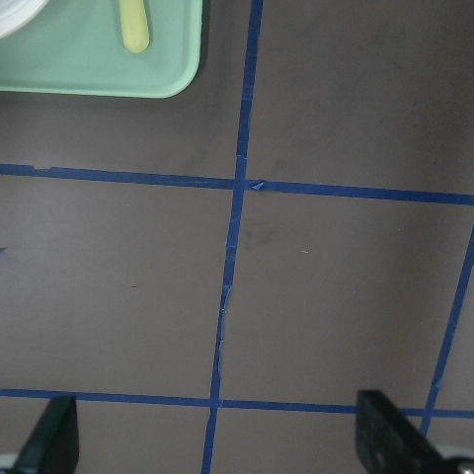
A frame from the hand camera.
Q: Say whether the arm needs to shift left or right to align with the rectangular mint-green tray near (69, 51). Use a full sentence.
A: The side of the gripper that the rectangular mint-green tray is on is the left.
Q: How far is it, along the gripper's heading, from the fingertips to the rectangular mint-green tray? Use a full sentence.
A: Along where the gripper points, the separation between its tips and the rectangular mint-green tray is 24.5 cm.
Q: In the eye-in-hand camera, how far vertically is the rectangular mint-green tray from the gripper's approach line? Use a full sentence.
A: In tool coordinates, the vertical delta from the gripper's pointing axis to the rectangular mint-green tray is 19.1 cm up.
